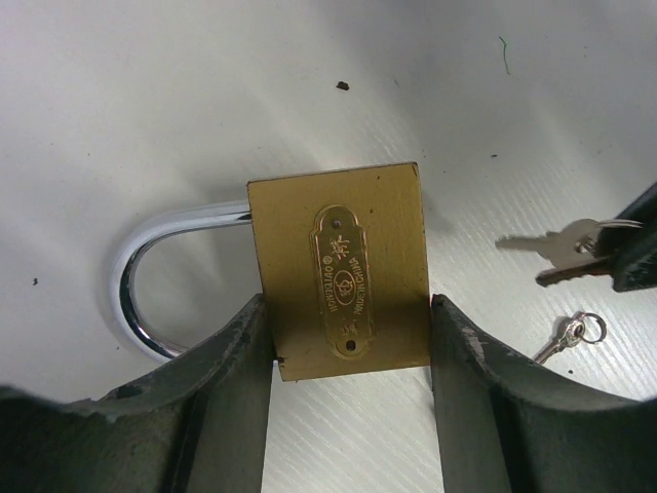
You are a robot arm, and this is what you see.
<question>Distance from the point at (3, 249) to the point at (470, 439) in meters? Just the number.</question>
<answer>0.142</answer>
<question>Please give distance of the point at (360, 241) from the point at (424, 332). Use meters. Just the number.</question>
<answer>0.035</answer>
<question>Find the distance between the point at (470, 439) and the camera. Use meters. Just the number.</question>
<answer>0.092</answer>
